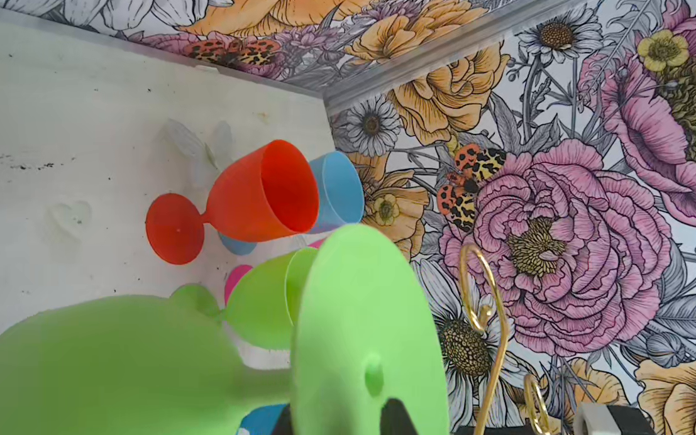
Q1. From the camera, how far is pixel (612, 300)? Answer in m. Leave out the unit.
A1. 0.709

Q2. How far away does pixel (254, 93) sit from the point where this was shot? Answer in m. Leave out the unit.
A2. 0.646

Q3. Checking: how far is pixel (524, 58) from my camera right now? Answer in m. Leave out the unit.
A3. 0.723

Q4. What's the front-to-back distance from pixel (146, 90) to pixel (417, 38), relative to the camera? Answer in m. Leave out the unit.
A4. 0.261

